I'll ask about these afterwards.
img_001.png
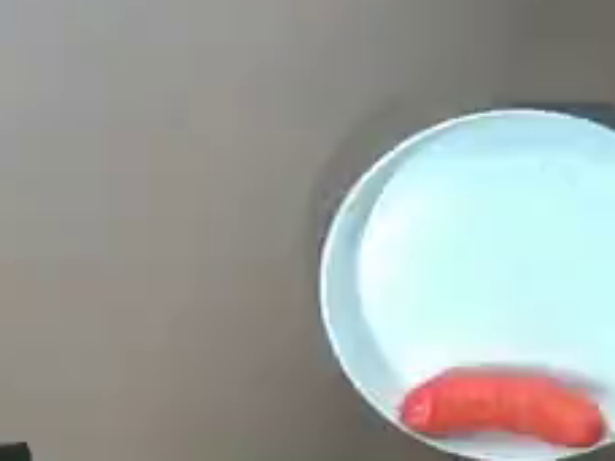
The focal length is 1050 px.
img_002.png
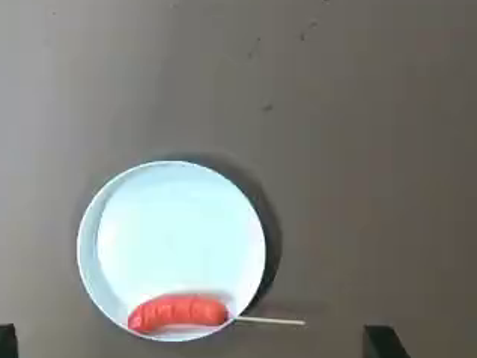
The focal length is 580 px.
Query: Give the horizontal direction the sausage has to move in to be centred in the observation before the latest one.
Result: left
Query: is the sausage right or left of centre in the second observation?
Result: left
